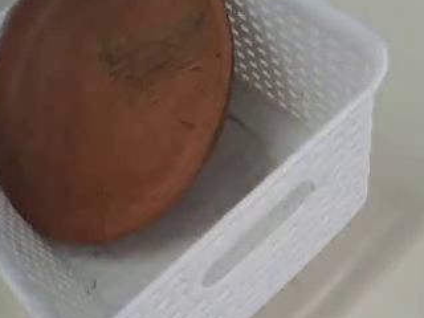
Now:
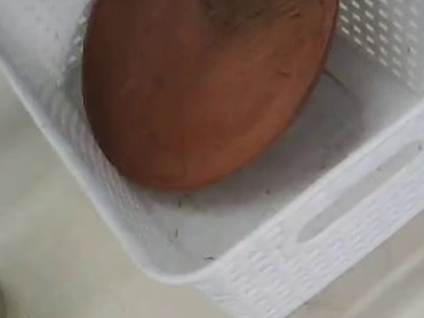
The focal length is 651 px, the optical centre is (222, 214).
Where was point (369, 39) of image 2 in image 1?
[267, 84]
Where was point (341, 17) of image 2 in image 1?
[239, 65]
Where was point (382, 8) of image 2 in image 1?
[274, 56]
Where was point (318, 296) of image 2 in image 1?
out of view
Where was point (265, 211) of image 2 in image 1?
[180, 255]
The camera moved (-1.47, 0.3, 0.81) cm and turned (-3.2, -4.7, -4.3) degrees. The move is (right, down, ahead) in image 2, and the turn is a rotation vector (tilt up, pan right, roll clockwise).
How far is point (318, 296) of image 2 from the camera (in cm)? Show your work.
Match in image 1: out of view, so can't triangulate
Estimated depth: about 27.4 cm
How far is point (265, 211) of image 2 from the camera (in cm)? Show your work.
Match in image 1: (180, 255)
Lens distortion: small
Without the rotation = (180, 255) rotated by (3.2, 4.7, 4.3) degrees = (232, 217)
Disparity in x = 232 - 265 = -33 px
Pixels from centre = 232 - 222 = 10 px
Depth = (focal length * move right - pixels from centre * move ahead) / disparity = (651 * (-1.47) - 10 * 0.81) / (-33) = (-956.97 - 8.1) / (-33) = -965.07 / (-33) = 29.2 cm
